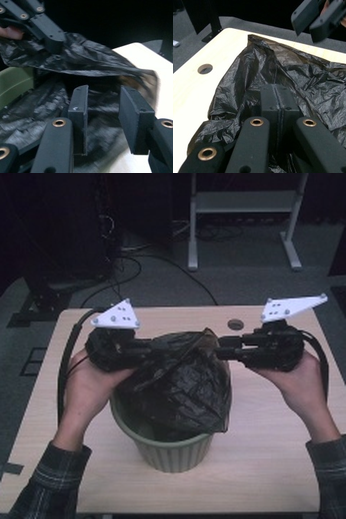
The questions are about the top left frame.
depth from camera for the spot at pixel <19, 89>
0.272m

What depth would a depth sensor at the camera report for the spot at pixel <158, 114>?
0.394m

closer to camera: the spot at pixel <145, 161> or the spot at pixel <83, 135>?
The spot at pixel <83, 135>

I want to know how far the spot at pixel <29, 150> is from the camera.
0.063m

